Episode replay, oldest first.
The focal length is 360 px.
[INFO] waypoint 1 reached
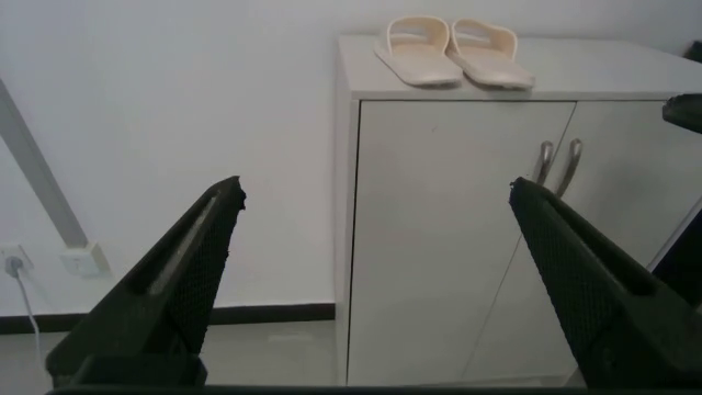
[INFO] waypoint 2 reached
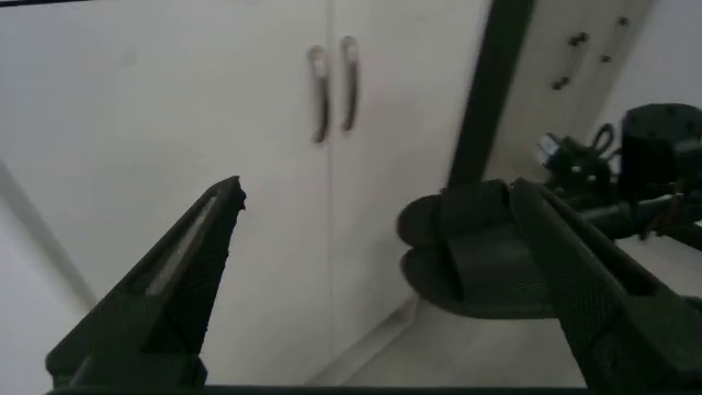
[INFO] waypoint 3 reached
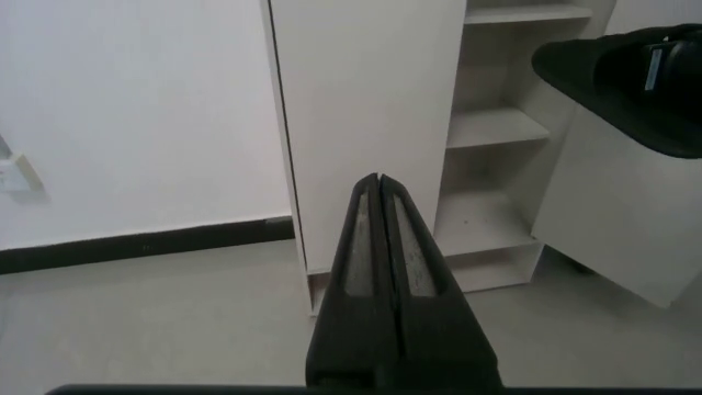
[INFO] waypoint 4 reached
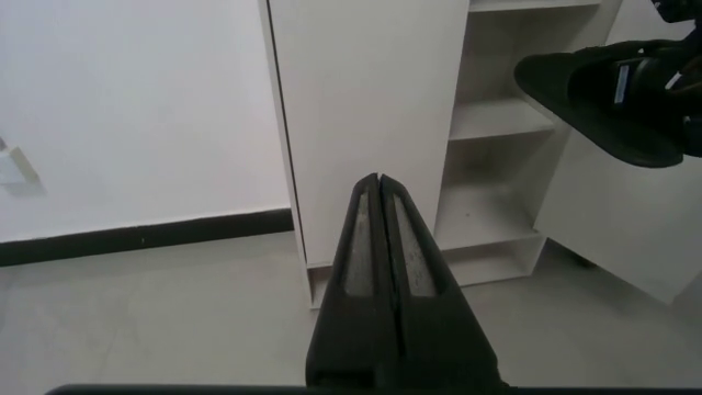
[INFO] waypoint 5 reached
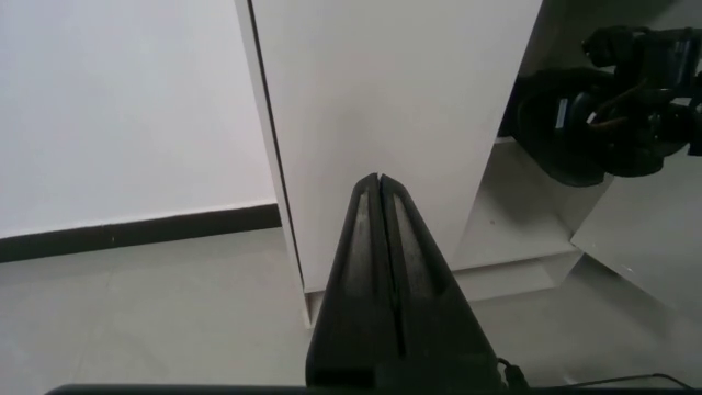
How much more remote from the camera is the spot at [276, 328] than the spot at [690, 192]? 0.177 m.
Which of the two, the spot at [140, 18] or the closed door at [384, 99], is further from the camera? The spot at [140, 18].
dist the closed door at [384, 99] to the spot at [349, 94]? 0.029 m.
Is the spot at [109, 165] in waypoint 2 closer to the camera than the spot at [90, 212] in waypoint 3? Yes.
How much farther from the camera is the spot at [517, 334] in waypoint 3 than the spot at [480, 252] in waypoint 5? 0.117 m.
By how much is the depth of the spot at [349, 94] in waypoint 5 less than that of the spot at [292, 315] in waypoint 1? 0.527 m.
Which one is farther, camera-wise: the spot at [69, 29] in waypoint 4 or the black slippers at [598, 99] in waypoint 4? The spot at [69, 29] in waypoint 4.
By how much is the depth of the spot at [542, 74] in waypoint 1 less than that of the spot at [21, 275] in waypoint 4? 0.301 m.
